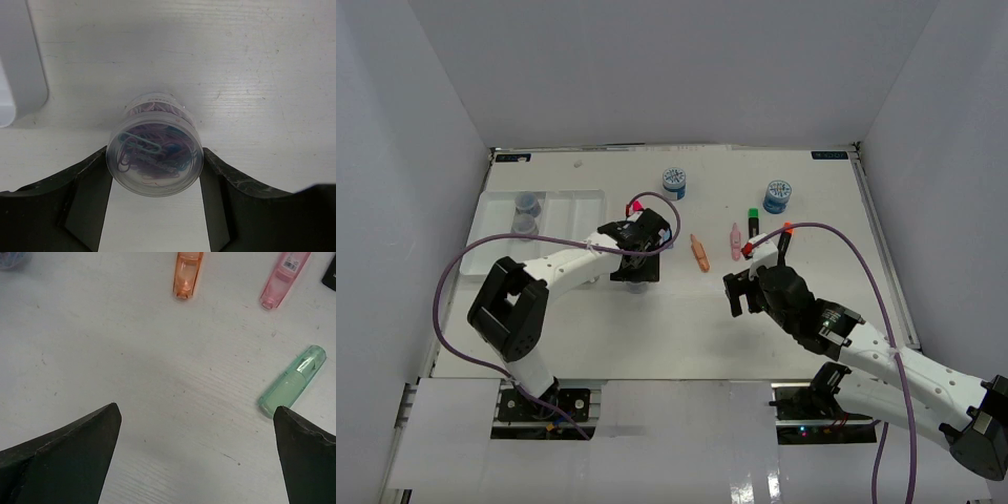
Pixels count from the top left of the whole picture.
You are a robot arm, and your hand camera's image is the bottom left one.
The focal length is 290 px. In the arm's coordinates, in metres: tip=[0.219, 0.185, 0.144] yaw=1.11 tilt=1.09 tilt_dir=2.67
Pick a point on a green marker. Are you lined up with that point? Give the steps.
Green marker: pixel (292, 381)
Where the gripper would land, going straight down: (197, 425)
Gap right in the image ≈ 0.090 m
Gap up in the image ≈ 0.042 m
Image right, in the arm's axes = (cos(yaw), sin(yaw)) = (cos(1.11), sin(1.11)) = (0.445, 0.896)
Image up, in the arm's axes = (-sin(yaw), cos(yaw)) = (-0.896, 0.445)
Move = gap right · image right + gap up · image up = 0.090 · (0.445, 0.896) + 0.042 · (-0.896, 0.445) = (0.002, 0.099) m
Target = tip + move = (0.219, 0.185) + (0.002, 0.099) = (0.221, 0.284) m
Distance to move = √(0.002² + 0.099²) = 0.099 m
Lined up (within 0.02 m)? 0.099 ≥ 0.02, so no
